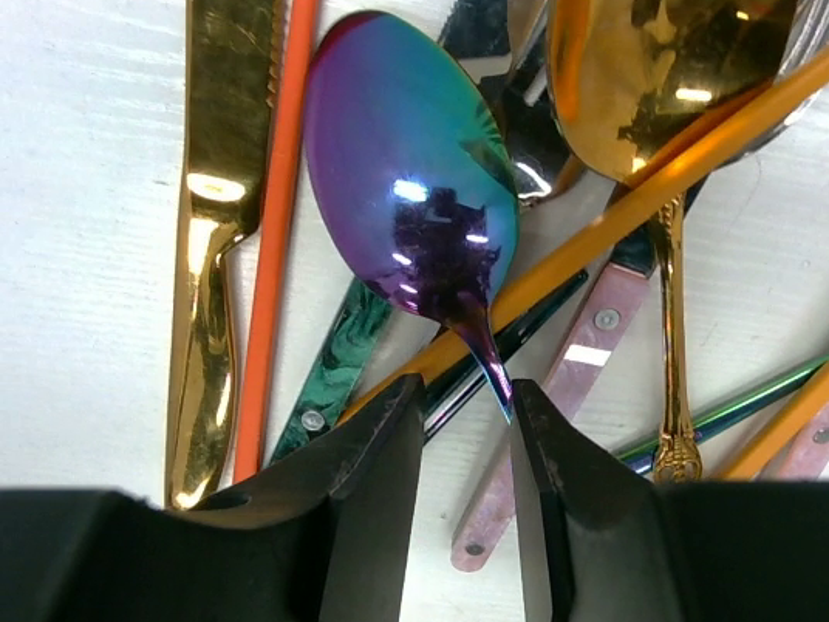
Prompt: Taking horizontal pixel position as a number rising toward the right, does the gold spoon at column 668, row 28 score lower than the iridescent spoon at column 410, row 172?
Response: no

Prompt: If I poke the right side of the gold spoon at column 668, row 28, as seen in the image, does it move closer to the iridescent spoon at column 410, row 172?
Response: yes

